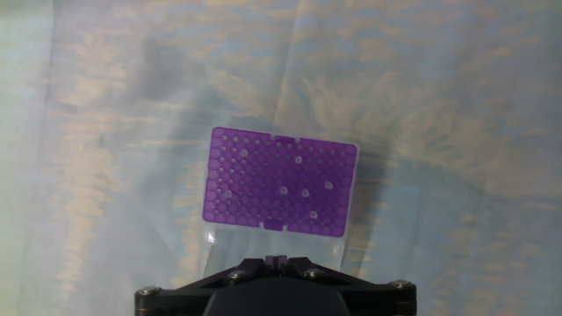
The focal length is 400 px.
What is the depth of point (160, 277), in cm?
38.2
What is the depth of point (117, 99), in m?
0.358
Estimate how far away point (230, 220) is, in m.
0.331
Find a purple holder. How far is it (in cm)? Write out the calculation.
Location: (279, 176)
Edge pixels: (207, 173), (351, 192)
Apparent size = √((351 - 207)² + (192 - 173)²) = 145 px
Real size ≈ 11.9 cm
Depth = focal length × real size / apparent size = 400 × 11.9 / 145 = 32.8 cm
